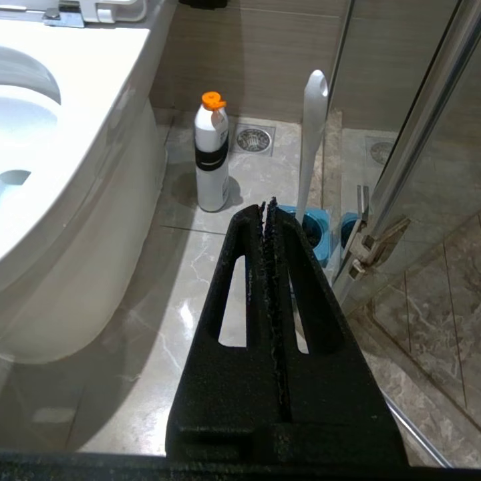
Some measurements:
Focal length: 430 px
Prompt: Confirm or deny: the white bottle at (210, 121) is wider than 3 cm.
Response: yes

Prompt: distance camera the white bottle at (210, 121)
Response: 28.9 in

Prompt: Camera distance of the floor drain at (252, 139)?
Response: 40.7 in

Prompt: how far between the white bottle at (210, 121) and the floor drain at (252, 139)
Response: 12.5 in

